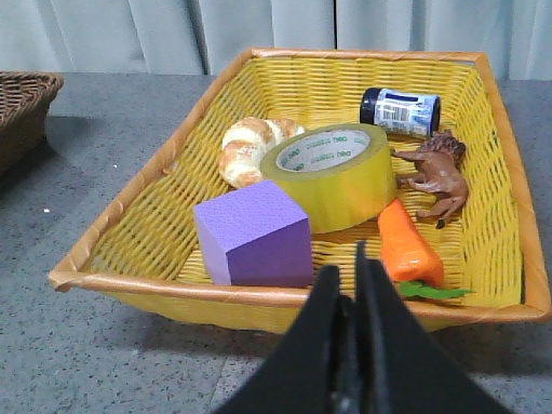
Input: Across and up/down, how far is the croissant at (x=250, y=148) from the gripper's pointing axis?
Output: Aligning the claw with the croissant at (x=250, y=148) in the tool frame takes 89 mm to the left and 89 mm down.
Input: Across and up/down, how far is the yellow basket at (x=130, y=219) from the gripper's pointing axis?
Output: The in-plane displacement from the gripper axis to the yellow basket at (x=130, y=219) amounts to 157 mm to the left and 105 mm down.
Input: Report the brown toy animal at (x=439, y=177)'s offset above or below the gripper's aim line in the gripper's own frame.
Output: Move 107 mm down.
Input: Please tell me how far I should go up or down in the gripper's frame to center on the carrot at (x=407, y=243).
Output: The gripper's vertical error to the carrot at (x=407, y=243), expressed in its own frame, is 108 mm down.
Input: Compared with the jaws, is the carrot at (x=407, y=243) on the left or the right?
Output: Right for the carrot at (x=407, y=243).
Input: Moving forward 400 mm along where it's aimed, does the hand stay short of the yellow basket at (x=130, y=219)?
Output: no
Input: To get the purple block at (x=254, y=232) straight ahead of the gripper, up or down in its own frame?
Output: To aim directly at the purple block at (x=254, y=232), the end effector must shift, in its own frame, down.
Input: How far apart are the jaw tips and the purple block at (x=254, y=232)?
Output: roughly 231 mm
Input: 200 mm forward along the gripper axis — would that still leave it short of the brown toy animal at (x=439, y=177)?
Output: yes
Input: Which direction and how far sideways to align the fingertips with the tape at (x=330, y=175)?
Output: That's 14 mm to the left.
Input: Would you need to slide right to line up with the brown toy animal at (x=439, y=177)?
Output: yes
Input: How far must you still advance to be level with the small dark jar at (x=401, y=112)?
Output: It's 424 mm.
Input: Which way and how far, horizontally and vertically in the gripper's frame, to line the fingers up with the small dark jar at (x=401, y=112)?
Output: It's 54 mm to the right and 75 mm down in the gripper's frame.
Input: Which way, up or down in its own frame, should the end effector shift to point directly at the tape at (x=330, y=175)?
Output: In gripper coordinates, pointing straight at the tape at (x=330, y=175) requires the gripper to move down.
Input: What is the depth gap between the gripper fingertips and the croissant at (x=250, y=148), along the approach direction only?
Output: Around 353 mm to go.
